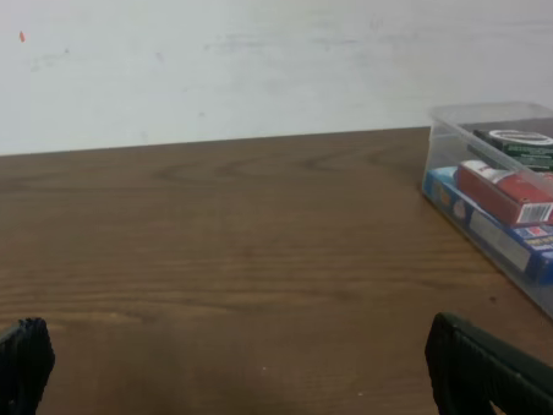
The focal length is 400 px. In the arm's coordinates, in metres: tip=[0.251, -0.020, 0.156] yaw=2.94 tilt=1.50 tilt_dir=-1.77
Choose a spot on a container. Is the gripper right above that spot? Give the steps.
Container: at (532, 214)
Spot straight below the gripper: below the image
Offset right in the image: about 0.264 m
Offset up in the image: about 0.223 m
Image right, in the arm's axes = (cos(yaw), sin(yaw)) = (cos(2.94), sin(2.94)) = (-0.980, 0.200)
Image up, in the arm's axes = (-sin(yaw), cos(yaw)) = (-0.200, -0.980)
Move = offset right * image right + offset up * image up = 0.264 * (-0.980, 0.200) + 0.223 * (-0.200, -0.980) = (-0.303, -0.166) m
New position = tip + move = (0.251, -0.020) + (-0.303, -0.166) = (-0.052, -0.186) m
Distance to move = sqrt((-0.303)^2 + (-0.166)^2) = 0.345 m
Lined up (within 0.02 m)? 0.345 >= 0.02, so no
